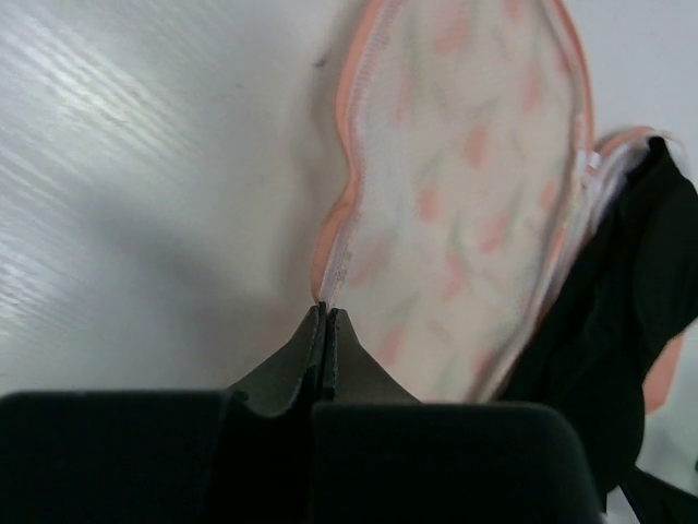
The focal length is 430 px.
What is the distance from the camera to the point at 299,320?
0.200 meters

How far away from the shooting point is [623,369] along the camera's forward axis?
278 millimetres

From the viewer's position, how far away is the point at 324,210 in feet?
0.642

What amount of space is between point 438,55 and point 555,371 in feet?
0.627

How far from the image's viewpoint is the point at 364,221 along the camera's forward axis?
0.201 m

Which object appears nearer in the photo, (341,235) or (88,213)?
(88,213)

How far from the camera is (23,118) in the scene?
136 mm

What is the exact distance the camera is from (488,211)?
0.811 ft

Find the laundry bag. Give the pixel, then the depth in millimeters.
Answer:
[458, 197], 233 millimeters

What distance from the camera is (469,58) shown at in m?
0.218

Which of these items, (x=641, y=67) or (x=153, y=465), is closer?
(x=153, y=465)

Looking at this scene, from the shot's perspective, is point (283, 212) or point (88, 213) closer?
point (88, 213)

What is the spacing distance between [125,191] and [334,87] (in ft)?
0.318

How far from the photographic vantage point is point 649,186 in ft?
0.901

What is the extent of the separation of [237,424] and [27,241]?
0.144 metres

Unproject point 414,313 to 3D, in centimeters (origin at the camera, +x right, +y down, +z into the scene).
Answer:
(3.7, 2.7, 23.3)

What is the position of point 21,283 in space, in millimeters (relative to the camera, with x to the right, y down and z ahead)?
(-111, 6, 144)

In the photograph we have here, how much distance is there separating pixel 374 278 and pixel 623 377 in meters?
0.194
